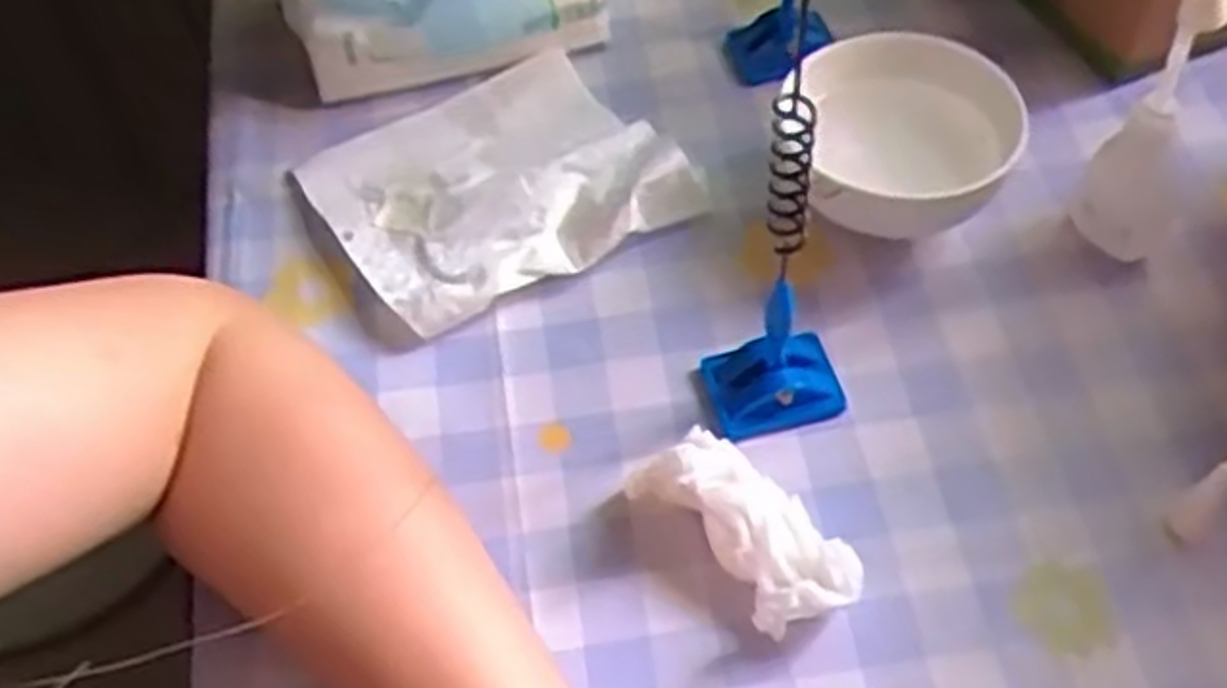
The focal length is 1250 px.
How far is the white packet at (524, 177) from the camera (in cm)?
48.9
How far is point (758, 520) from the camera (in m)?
0.376
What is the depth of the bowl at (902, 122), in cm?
47.2
